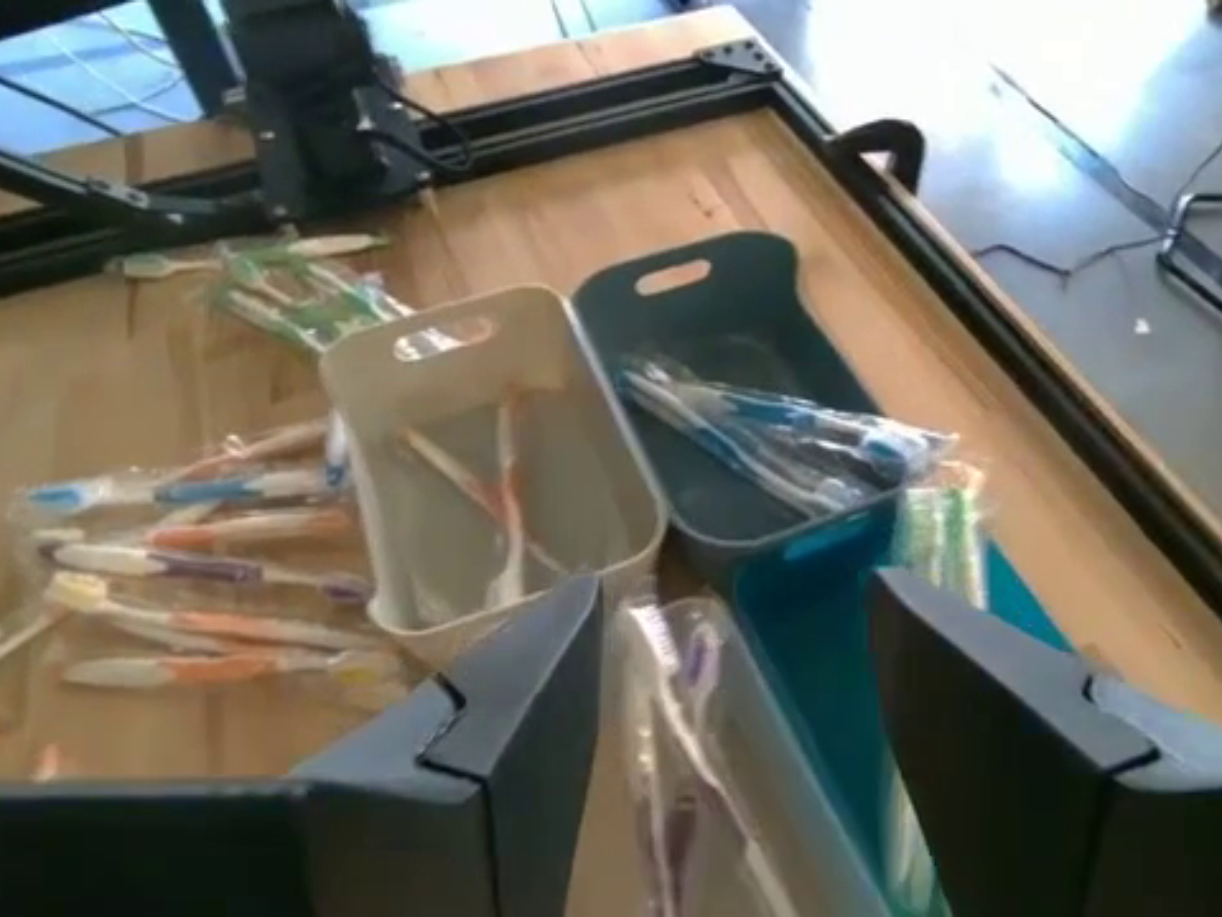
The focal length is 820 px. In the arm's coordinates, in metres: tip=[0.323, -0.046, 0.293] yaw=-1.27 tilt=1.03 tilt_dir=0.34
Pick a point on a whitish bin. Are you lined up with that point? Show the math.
Whitish bin: pixel (477, 472)
Going straight down, the gripper lands: below the image
Gap right in the image ≈ -0.145 m
Gap up in the image ≈ 0.245 m
Image right, in the arm's axes = (cos(yaw), sin(yaw)) = (cos(-1.27), sin(-1.27)) = (0.296, -0.955)
Image up, in the arm's axes = (-sin(yaw), cos(yaw)) = (0.955, 0.296)
Move = gap right · image right + gap up · image up = -0.145 · (0.296, -0.955) + 0.245 · (0.955, 0.296) = (0.191, 0.211) m
New position = tip + move = (0.323, -0.046) + (0.191, 0.211) = (0.514, 0.165) m
Distance to move = √(0.191² + 0.211²) = 0.285 m
Lined up (within 0.02 m)? 0.285 ≥ 0.02, so no
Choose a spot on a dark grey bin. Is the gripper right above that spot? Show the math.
Dark grey bin: pixel (711, 312)
Going straight down, the gripper lands: below the image
Gap right in the image ≈ -0.002 m
Gap up in the image ≈ 0.349 m
Image right, in the arm's axes = (cos(yaw), sin(yaw)) = (cos(-1.27), sin(-1.27)) = (0.296, -0.955)
Image up, in the arm's axes = (-sin(yaw), cos(yaw)) = (0.955, 0.296)
Move = gap right · image right + gap up · image up = -0.002 · (0.296, -0.955) + 0.349 · (0.955, 0.296) = (0.333, 0.105) m
New position = tip + move = (0.323, -0.046) + (0.333, 0.105) = (0.656, 0.059) m
Distance to move = √(0.333² + 0.105²) = 0.349 m
Lined up (within 0.02 m)? 0.349 ≥ 0.02, so no
